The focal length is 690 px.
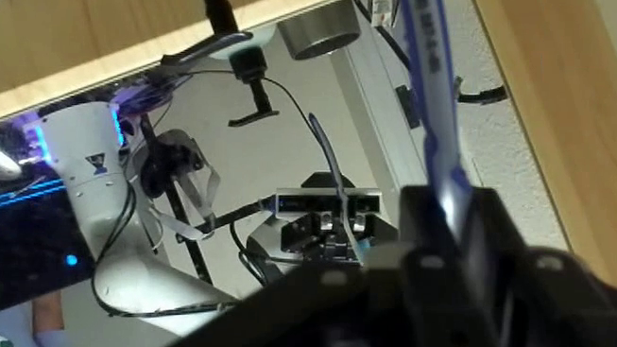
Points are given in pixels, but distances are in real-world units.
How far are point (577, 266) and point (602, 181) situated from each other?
1.023 ft

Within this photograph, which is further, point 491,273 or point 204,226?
point 204,226

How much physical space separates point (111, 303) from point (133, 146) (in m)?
0.63

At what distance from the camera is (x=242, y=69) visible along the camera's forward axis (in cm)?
55.5

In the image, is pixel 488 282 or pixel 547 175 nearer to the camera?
pixel 488 282

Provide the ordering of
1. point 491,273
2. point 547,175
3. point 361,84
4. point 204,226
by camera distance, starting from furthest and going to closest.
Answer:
point 361,84 > point 204,226 > point 547,175 > point 491,273

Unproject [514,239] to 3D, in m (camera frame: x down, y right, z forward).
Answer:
(0.013, 0.042, 0.139)

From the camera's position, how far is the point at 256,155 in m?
2.19

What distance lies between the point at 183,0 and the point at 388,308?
0.34m

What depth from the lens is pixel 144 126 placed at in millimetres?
1801

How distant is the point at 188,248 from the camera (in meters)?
1.85

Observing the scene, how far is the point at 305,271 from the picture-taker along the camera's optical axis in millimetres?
121

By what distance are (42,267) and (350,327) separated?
1.68 metres

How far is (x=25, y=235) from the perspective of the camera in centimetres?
166.7

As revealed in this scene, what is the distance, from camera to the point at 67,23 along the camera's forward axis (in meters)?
0.42

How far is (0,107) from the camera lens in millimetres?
428

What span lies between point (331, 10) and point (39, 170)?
1124 mm

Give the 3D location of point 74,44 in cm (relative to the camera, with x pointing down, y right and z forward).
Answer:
(-7.8, -14.1, 42.2)

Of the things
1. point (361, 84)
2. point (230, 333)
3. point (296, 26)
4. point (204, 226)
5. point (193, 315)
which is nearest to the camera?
point (230, 333)

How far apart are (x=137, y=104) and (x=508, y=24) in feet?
4.17

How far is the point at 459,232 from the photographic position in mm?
152

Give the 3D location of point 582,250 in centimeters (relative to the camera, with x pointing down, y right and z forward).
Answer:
(4.5, 16.3, 40.7)

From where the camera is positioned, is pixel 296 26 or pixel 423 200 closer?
pixel 423 200
